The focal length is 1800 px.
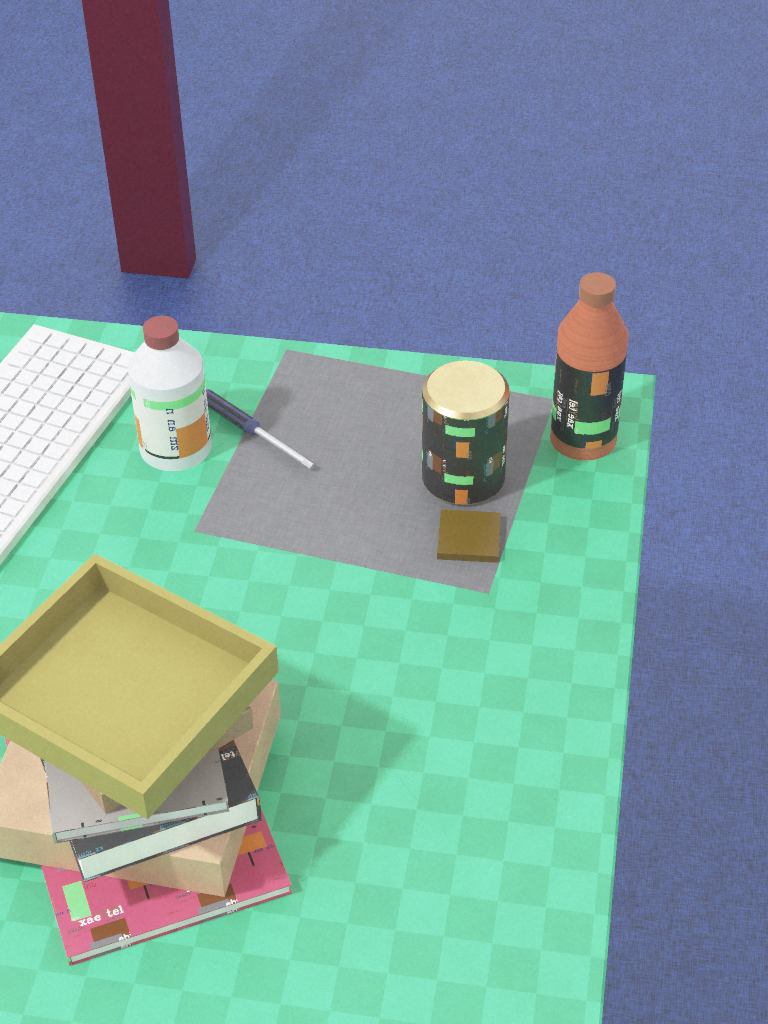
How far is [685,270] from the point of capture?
3128 mm

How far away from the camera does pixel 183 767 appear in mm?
1227

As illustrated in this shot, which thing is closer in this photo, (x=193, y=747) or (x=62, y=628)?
(x=193, y=747)

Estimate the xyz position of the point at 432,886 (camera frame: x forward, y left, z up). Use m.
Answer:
(1.313, -0.035, -0.273)

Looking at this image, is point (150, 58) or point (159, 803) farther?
point (150, 58)

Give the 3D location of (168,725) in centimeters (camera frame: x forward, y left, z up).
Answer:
(126.3, 15.1, -15.0)

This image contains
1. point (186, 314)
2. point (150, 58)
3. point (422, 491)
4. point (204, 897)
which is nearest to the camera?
point (204, 897)

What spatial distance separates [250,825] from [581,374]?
19.30 inches

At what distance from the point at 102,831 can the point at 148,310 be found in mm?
1917

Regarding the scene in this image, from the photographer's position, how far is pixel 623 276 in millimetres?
3118

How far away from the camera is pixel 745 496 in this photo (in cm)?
274.3

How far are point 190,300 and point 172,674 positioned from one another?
1.862 meters

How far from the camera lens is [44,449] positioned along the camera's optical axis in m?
1.616

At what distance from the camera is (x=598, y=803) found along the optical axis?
1363mm

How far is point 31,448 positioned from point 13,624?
0.636 feet

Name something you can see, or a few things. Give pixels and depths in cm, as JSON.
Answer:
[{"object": "bottle", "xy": [589, 373], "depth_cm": 154.7}]

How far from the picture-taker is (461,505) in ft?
5.195

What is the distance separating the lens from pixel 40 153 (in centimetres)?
339.5
